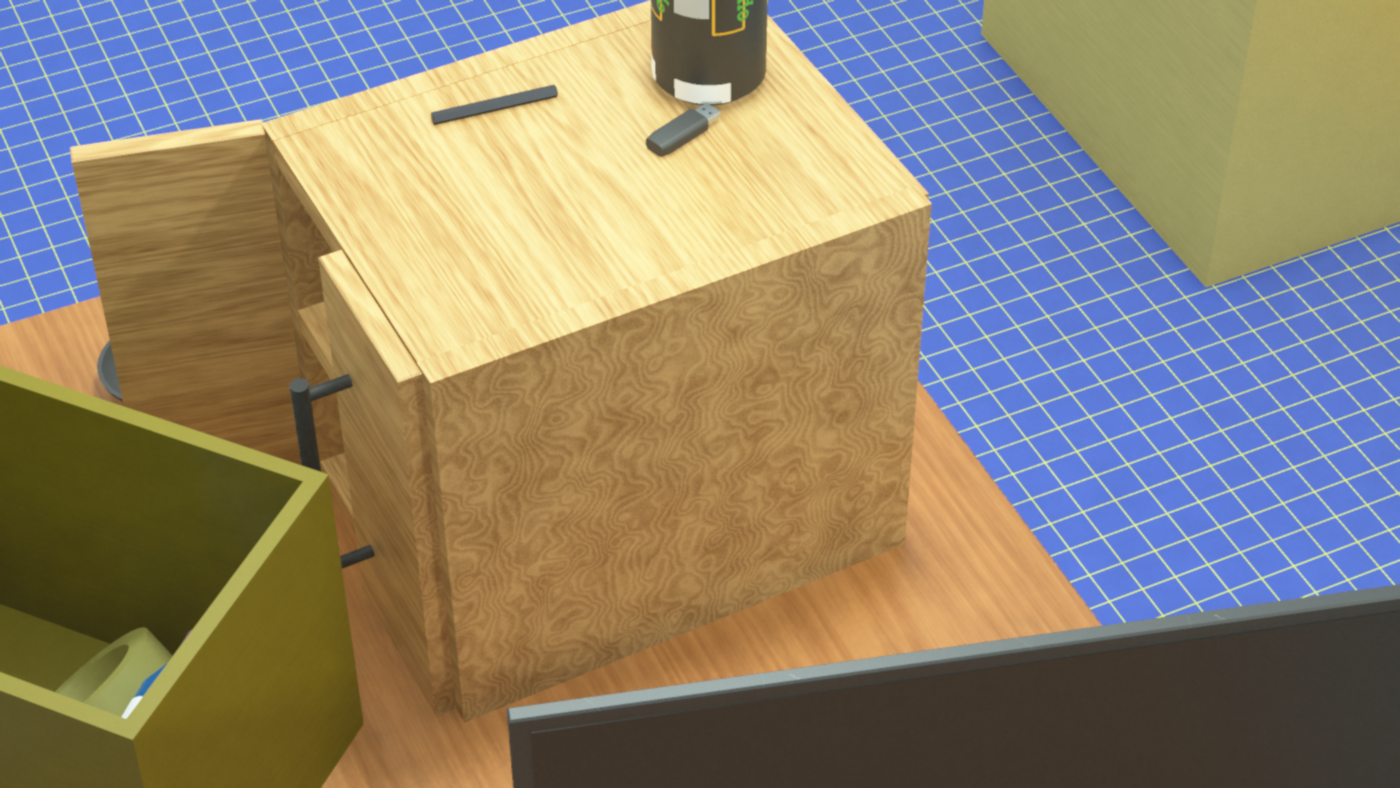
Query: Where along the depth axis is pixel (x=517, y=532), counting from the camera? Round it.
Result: 5 feet
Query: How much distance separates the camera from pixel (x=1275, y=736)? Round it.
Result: 4 feet
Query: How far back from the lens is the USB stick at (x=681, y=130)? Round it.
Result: 5 feet
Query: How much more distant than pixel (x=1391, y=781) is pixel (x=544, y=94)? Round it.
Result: 1 foot
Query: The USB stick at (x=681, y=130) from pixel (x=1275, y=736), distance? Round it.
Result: 2 feet
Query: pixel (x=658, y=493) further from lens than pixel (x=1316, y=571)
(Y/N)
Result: N
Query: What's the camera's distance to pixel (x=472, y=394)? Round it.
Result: 5 feet
